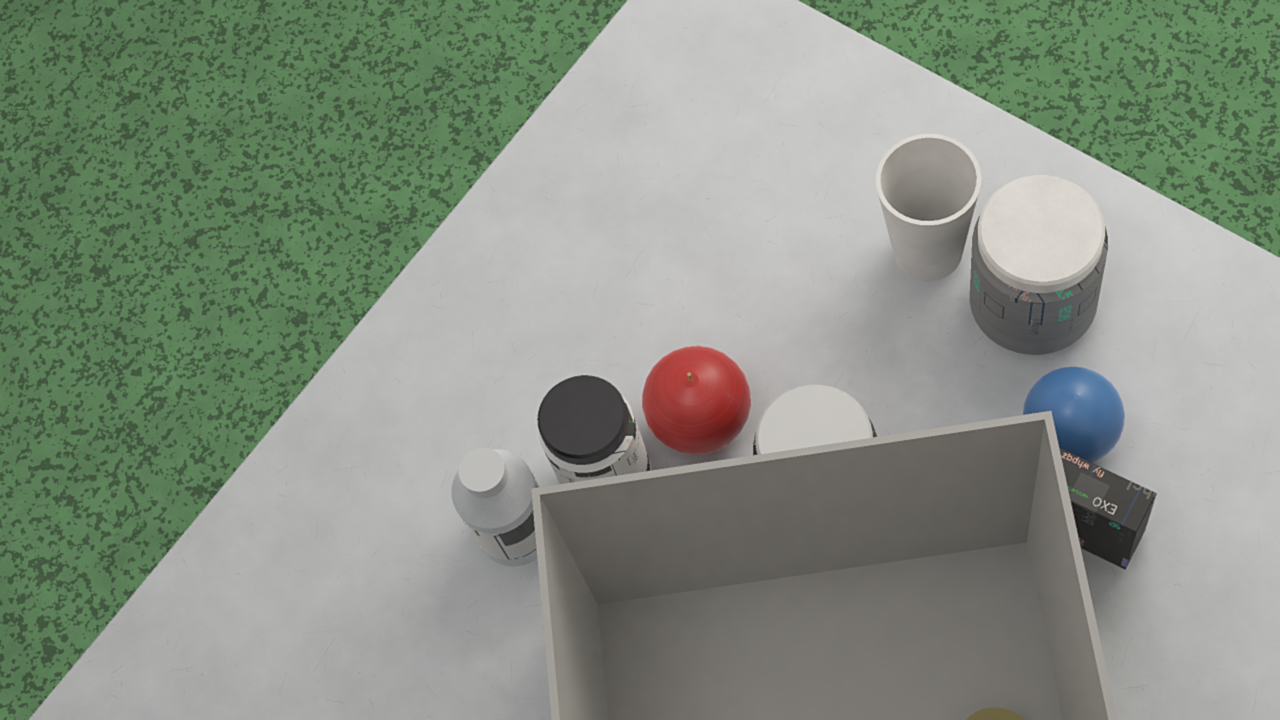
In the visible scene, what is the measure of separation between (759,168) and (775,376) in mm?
169

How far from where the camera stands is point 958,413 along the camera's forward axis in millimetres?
1337

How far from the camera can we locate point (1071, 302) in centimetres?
127.3

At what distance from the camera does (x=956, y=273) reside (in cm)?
138.0

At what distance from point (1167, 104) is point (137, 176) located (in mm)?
1163

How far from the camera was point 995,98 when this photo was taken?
2.126 metres

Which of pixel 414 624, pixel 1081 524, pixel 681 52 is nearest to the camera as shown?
pixel 1081 524

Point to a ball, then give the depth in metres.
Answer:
[1080,410], 1.256 metres

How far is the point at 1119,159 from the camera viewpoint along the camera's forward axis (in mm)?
2075

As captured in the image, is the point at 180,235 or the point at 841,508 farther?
the point at 180,235

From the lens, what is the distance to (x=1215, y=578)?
126.6 centimetres

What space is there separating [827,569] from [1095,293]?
25.8 centimetres

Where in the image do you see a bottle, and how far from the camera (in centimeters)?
[497,504], 125.3 centimeters

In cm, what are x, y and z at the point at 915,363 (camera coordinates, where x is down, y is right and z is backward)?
(0.2, 19.3, -135.6)

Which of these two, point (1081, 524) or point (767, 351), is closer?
point (1081, 524)

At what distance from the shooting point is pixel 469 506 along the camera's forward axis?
4.129 ft

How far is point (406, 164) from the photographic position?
2.194 meters

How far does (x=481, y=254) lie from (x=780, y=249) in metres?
0.222

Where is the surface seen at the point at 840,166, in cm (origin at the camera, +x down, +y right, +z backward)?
(-14.3, 14.8, -142.8)
